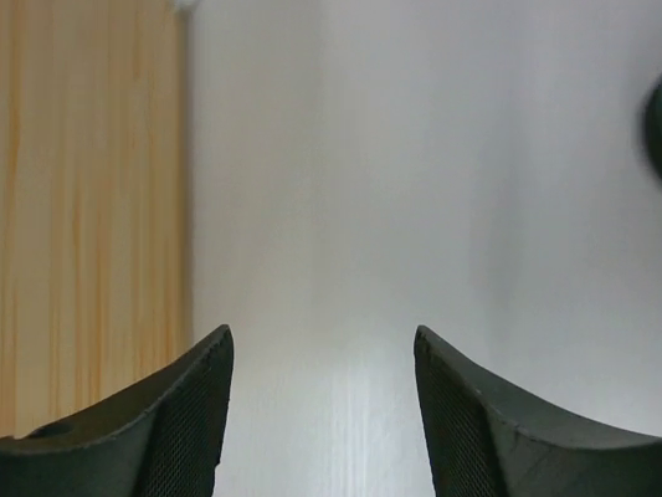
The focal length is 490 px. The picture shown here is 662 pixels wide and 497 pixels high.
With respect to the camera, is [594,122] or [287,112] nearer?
[594,122]

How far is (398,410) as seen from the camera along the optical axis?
279 millimetres

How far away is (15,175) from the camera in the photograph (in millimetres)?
239

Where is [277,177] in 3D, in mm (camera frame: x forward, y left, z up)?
(330, 36, 48)

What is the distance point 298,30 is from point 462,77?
0.395 ft

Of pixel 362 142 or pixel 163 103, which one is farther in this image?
pixel 163 103

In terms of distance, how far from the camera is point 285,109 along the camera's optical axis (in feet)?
1.09

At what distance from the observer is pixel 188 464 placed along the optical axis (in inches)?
3.81

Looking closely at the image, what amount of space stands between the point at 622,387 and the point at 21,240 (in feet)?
1.01

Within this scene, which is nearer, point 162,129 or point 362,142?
point 362,142

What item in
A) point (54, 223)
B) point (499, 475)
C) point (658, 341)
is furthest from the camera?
point (54, 223)

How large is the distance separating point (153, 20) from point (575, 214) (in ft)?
1.00

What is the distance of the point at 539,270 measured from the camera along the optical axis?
0.850 ft

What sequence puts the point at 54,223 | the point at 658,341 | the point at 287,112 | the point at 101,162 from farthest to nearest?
the point at 287,112 > the point at 101,162 > the point at 54,223 > the point at 658,341

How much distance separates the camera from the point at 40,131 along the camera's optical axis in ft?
0.84

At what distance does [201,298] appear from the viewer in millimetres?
341

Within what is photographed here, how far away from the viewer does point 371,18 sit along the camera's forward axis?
0.32 meters

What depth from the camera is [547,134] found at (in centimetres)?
26.7

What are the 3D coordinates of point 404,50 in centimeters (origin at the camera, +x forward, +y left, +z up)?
(30.5, -4.5, 12.2)

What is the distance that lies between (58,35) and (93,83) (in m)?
0.03

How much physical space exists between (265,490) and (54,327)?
0.537 feet

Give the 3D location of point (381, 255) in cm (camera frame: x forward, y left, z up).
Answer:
(29.4, -3.1, -0.4)

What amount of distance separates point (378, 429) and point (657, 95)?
22.8 centimetres
